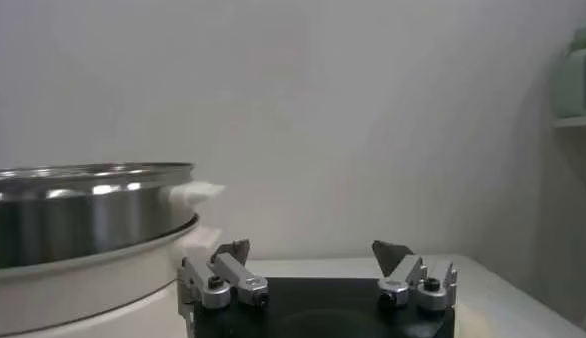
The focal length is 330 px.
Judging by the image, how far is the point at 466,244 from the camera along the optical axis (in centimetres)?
72.1

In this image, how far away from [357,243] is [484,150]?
13.39 inches

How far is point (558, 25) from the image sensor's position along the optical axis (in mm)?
673

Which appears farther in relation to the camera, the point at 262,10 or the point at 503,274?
the point at 503,274

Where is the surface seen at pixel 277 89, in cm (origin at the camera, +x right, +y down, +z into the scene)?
(-3.2, -16.2, 66.8)

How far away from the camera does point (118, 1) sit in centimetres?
63.9

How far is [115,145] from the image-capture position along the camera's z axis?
2.203ft

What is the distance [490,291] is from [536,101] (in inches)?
16.58

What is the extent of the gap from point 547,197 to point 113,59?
0.969 metres

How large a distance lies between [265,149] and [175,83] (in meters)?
0.224

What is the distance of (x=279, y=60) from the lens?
2.175 feet

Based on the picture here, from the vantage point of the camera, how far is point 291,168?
2.269ft

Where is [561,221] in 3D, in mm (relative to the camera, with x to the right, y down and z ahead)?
(604, 118, 720)

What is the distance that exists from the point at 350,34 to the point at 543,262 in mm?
669

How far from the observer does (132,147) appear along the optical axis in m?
0.673

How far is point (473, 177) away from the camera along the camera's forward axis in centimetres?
70.3

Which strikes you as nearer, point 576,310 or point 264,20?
point 264,20

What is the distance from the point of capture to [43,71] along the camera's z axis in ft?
2.142

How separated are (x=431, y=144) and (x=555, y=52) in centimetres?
32.4

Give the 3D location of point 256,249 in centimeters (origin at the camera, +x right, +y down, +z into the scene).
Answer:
(-7.9, 17.3, 70.6)
